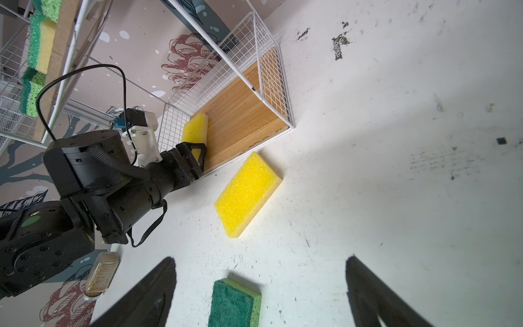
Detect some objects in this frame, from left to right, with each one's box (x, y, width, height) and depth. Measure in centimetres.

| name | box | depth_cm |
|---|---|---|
| clear plastic container | [84, 252, 36, 48] | 51.7 |
| green sponge | [208, 278, 53, 49] | 23.3 |
| yellow sponge | [214, 152, 68, 86] | 27.6 |

